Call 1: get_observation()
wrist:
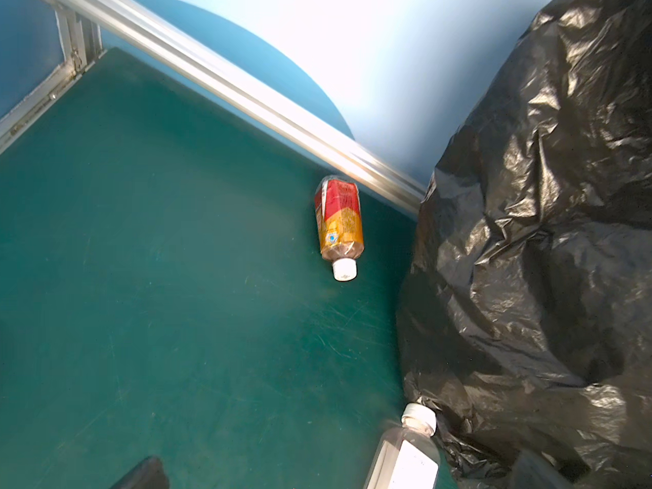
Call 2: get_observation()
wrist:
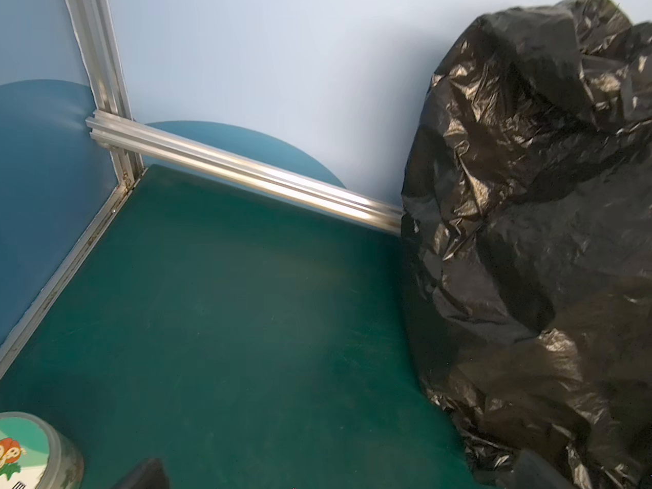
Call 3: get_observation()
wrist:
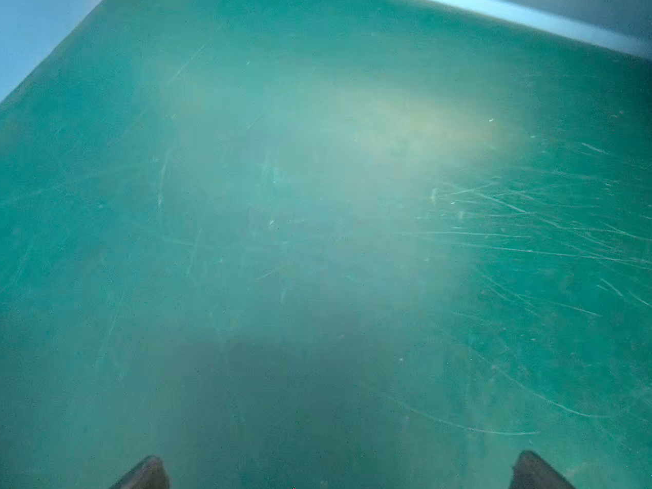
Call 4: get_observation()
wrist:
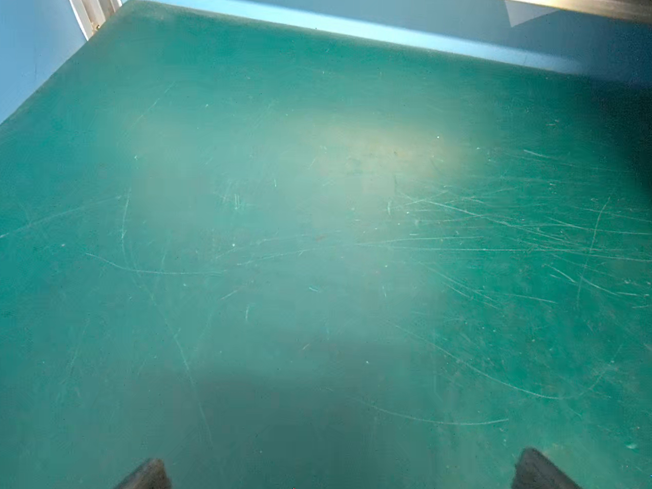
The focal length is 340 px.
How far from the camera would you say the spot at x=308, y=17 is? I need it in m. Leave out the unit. 0.355
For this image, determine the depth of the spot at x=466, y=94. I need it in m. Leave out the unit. 0.314
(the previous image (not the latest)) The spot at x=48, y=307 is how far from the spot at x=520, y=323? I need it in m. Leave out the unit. 0.234
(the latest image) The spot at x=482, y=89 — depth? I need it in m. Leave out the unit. 0.320
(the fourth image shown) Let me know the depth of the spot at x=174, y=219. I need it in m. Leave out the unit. 0.209
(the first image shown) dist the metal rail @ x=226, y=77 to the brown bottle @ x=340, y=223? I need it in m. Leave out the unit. 0.216
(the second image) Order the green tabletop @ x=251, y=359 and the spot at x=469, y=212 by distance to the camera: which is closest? spot at x=469, y=212
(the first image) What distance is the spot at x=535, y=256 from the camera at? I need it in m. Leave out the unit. 0.256
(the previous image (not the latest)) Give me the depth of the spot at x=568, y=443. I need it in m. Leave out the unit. 0.151
